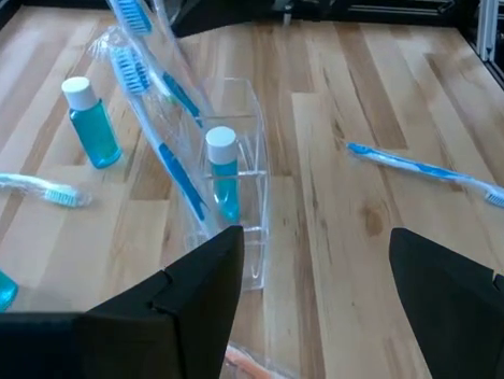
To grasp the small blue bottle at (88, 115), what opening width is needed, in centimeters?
3.0 cm
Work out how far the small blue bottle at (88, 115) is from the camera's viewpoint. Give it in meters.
0.310 m
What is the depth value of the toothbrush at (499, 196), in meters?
0.361 m
